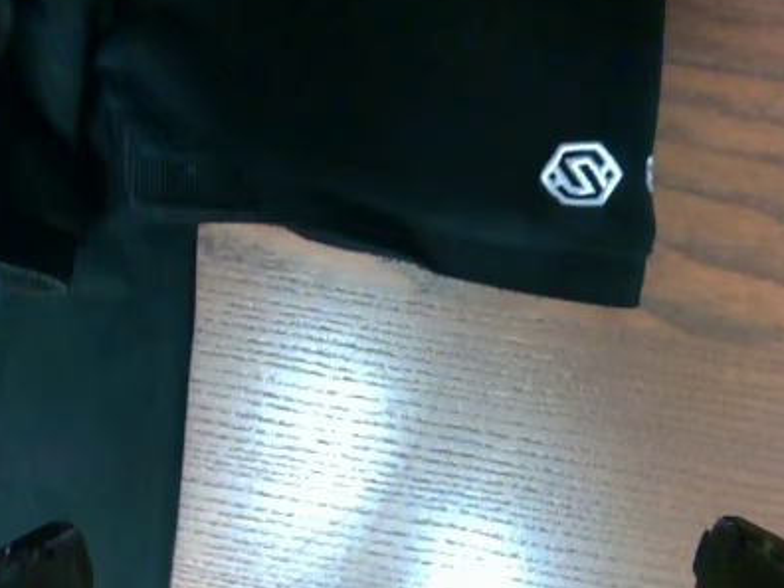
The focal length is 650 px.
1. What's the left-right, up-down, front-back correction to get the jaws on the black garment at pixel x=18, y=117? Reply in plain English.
Approximately 78 mm left, 53 mm up and 68 mm forward.
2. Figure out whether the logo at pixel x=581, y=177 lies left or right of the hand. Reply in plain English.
Right, I think.
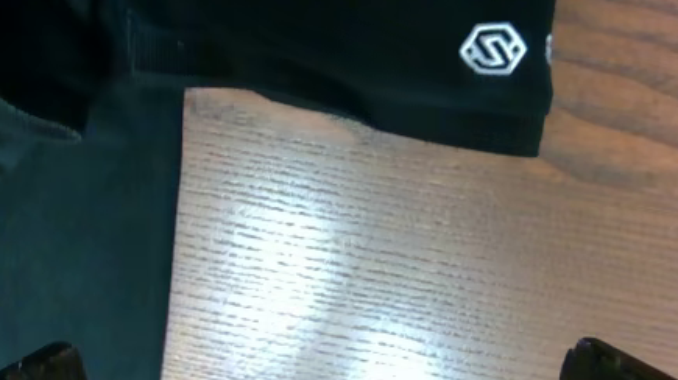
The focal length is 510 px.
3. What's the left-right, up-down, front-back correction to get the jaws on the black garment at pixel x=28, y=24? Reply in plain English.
Approximately 74 mm left, 54 mm up and 61 mm forward.
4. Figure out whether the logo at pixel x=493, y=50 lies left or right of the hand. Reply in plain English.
Right, I think.
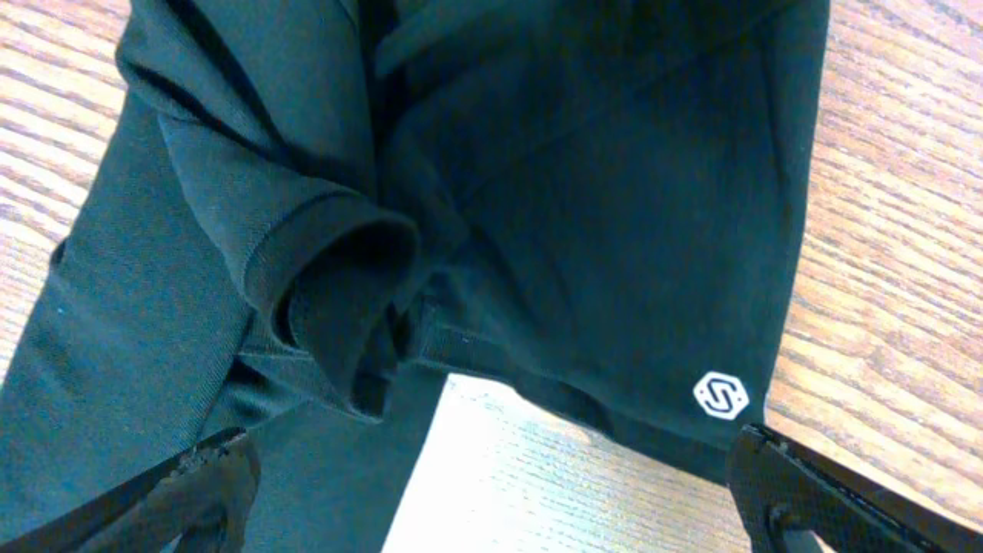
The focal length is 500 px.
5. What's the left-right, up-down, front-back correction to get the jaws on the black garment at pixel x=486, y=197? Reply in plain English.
Approximately 3 mm left, 19 mm up and 102 mm forward.
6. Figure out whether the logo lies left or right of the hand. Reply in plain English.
Right, I think.
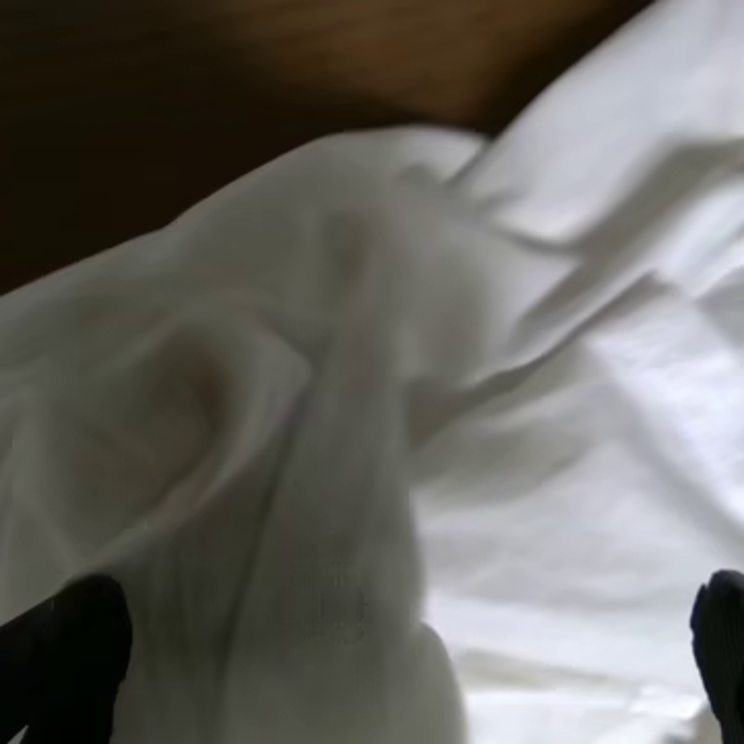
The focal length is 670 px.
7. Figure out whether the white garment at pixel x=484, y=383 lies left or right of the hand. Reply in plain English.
Right, I think.
